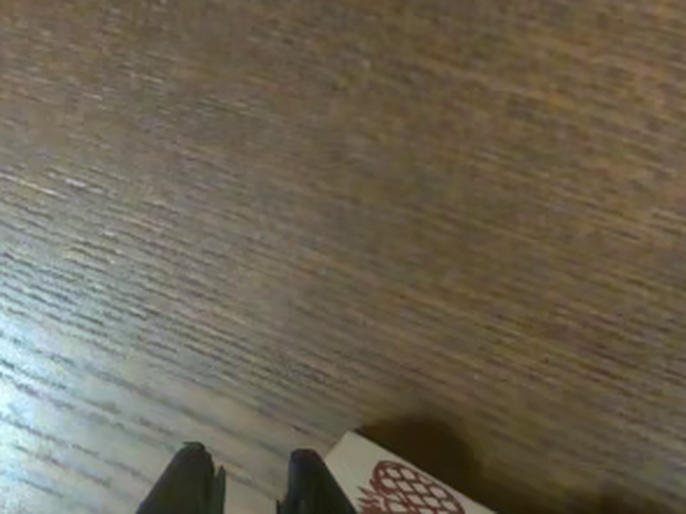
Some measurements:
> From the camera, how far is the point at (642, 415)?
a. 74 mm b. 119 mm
b
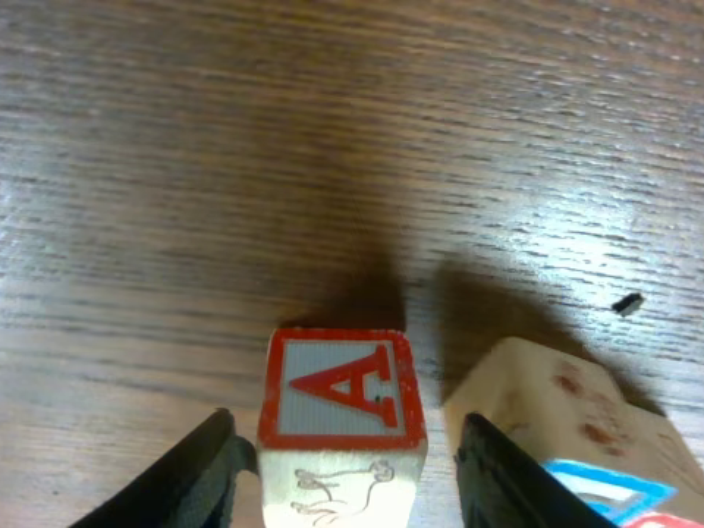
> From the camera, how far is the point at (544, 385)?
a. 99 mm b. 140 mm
a
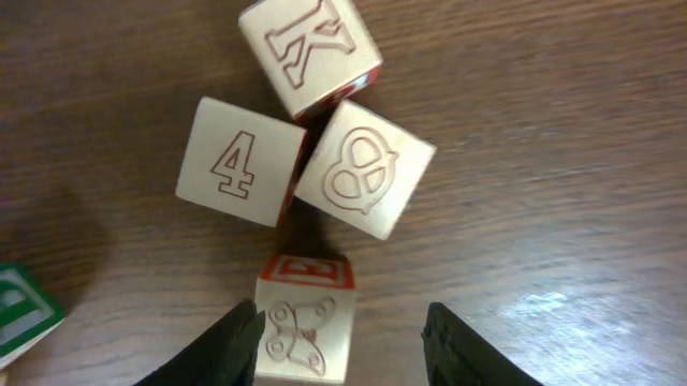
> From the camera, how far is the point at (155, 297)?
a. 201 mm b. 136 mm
b
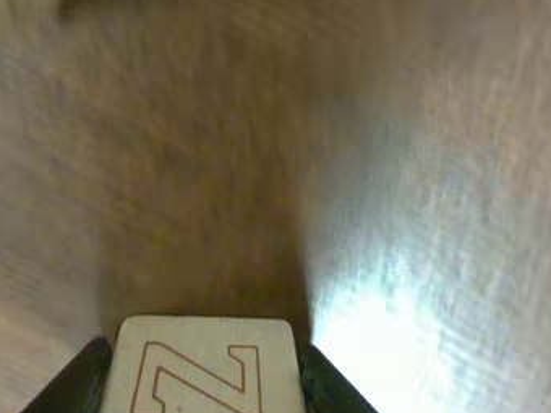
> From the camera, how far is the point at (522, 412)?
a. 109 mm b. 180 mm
a
